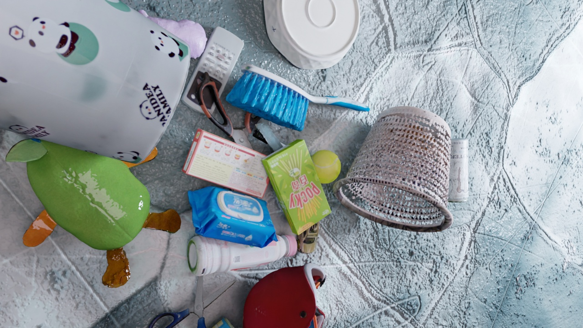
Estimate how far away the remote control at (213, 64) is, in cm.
72.1
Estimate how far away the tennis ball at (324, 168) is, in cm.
81.0
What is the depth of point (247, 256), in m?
0.715
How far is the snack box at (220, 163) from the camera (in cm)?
72.2
